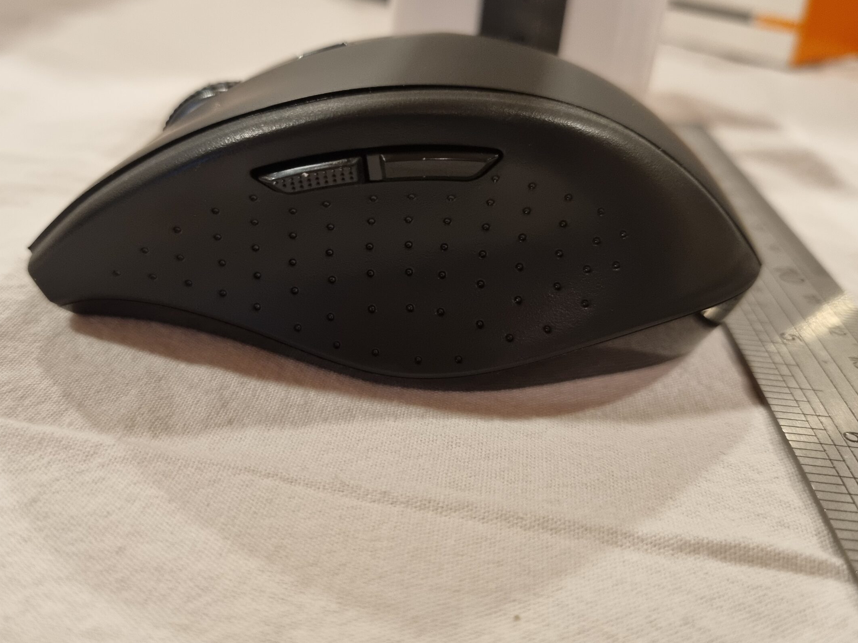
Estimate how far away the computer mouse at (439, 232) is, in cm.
13.3
